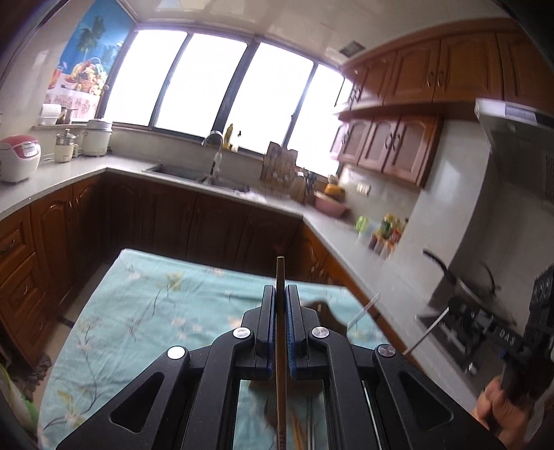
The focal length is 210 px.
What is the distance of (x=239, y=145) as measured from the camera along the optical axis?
1.95m

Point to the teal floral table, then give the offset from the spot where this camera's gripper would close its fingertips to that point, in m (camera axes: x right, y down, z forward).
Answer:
[145, 304], offset (-0.302, 0.118, 0.267)

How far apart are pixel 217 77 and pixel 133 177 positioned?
1.30 m

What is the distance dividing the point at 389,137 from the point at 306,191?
3.144 feet

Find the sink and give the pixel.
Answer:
[193,174]

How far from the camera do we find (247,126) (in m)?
1.91

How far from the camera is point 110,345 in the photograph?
26.4cm

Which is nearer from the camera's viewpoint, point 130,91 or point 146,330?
point 146,330

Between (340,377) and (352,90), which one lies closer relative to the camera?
(340,377)

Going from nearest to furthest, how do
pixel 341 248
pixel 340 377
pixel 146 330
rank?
pixel 340 377, pixel 146 330, pixel 341 248

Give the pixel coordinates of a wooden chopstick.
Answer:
(279, 273)

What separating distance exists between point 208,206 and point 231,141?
87.6 cm

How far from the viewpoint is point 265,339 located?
0.250ft

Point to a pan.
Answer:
(471,288)

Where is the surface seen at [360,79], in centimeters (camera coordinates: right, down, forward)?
(71.1, -139.2, 141.4)

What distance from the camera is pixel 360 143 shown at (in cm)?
150.5

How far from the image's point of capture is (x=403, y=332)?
56.2cm

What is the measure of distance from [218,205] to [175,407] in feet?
4.64

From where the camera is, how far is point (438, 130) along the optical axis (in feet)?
2.71

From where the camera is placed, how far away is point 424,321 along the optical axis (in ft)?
2.10

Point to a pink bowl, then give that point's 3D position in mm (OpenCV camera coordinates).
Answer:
[331, 206], at (448, -270, 1834)

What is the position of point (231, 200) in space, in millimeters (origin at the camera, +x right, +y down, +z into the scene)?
(-320, -242, 1391)
